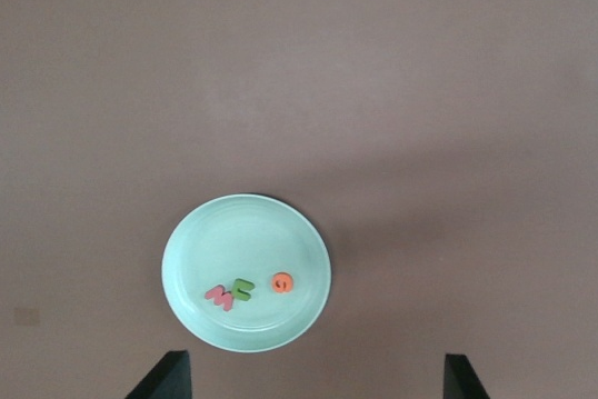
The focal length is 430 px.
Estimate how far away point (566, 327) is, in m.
0.57
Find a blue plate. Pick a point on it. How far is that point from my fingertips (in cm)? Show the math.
Where the fingertips would meet: at (321, 361), depth ~ 16.4 cm
Blue plate: at (249, 237), depth ~ 52.7 cm
Forward = object depth - fingertip depth = 52.7 - 16.4 = 36.3 cm
Right of the fingertips ~ -11.2 cm
Down from the fingertips ~ -2.0 cm
Distance = sqrt(forward**2 + right**2 + down**2) = sqrt(36.3**2 + (-11.2)**2 + (-2.0)**2) = 38.0 cm
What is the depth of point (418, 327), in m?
0.56
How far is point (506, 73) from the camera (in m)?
0.51
